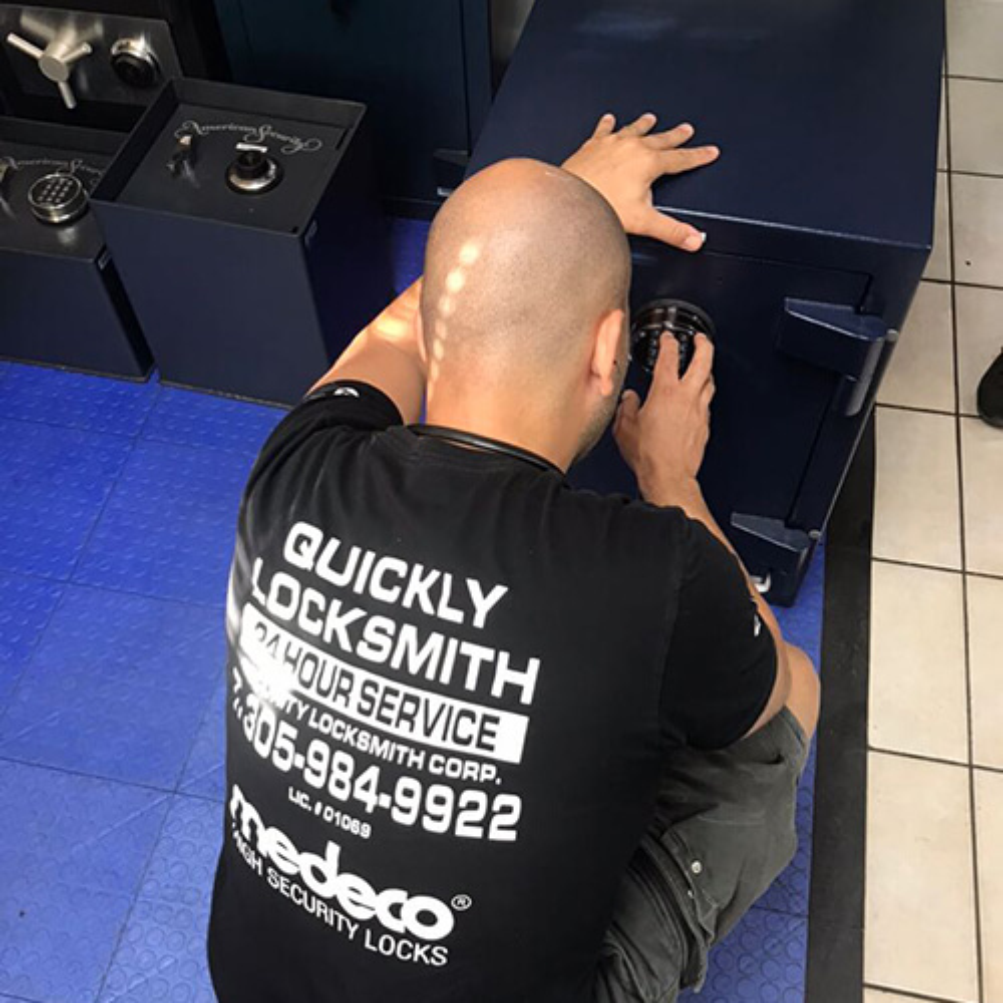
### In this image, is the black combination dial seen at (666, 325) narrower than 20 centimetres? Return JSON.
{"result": true}

